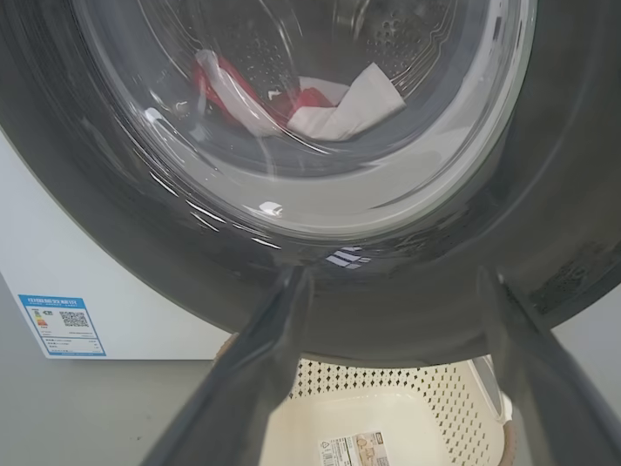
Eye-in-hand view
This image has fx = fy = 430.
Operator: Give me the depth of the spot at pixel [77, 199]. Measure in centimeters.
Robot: The spot at pixel [77, 199] has a depth from the camera of 38.9 centimeters.
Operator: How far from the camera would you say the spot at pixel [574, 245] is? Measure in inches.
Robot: The camera is separated from the spot at pixel [574, 245] by 8.4 inches.
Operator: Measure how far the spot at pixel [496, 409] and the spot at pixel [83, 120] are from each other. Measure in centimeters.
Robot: distance from the spot at pixel [496, 409] to the spot at pixel [83, 120] is roughly 45.9 centimeters
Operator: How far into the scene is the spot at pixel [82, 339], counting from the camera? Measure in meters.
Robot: The depth of the spot at pixel [82, 339] is 0.572 meters.
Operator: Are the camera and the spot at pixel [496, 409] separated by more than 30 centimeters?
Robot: yes
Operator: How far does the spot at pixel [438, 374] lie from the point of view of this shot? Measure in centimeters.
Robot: Measured from the camera, the spot at pixel [438, 374] is 52.8 centimeters away.
